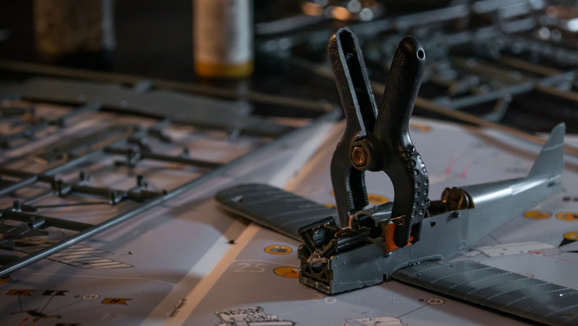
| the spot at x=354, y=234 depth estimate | 42.5 cm |
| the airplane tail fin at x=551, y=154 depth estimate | 50.5 cm |
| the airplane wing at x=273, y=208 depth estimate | 49.6 cm |
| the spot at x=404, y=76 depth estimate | 41.3 cm |
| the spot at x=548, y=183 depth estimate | 50.7 cm |
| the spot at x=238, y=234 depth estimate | 49.0 cm |
